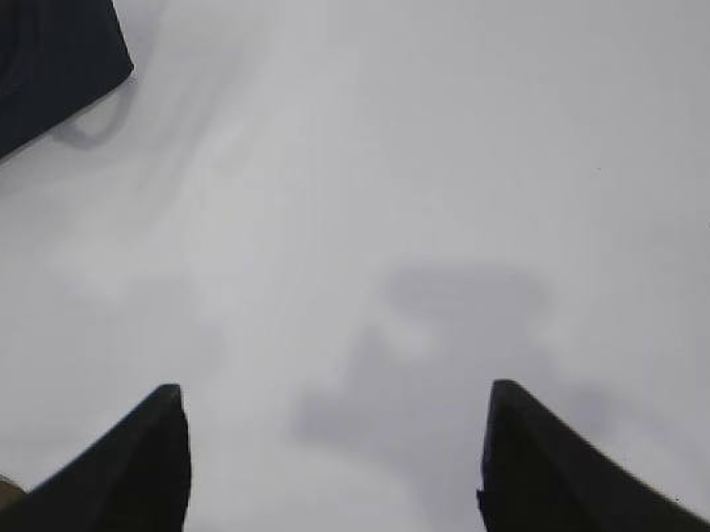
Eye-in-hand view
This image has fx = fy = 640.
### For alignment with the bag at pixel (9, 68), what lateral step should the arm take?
0.188 metres to the left

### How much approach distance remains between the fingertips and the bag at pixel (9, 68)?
0.316 metres

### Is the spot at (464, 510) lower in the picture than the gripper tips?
yes

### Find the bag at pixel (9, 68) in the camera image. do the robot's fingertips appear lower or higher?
lower

